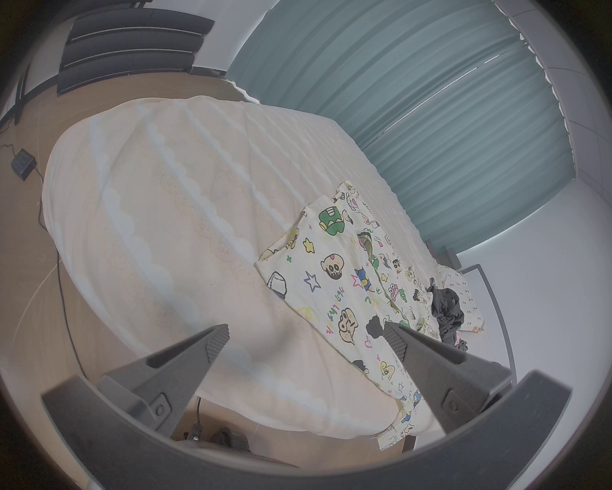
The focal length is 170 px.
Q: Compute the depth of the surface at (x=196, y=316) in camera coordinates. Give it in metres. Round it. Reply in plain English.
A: Seen from the camera, the surface at (x=196, y=316) lies at a depth of 0.11 metres.
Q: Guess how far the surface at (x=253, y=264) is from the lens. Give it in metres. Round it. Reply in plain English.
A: The surface at (x=253, y=264) appears at a camera distance of 0.16 metres.
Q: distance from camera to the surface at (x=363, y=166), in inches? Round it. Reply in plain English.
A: Seen from the camera, the surface at (x=363, y=166) lies at a depth of 33 inches.
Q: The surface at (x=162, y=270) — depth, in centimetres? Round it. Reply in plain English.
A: The distance from the camera to the surface at (x=162, y=270) is 10 centimetres.
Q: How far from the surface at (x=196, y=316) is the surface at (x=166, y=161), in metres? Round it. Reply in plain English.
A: The distance from the surface at (x=166, y=161) to the surface at (x=196, y=316) is 0.17 metres.
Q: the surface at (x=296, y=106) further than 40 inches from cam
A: yes
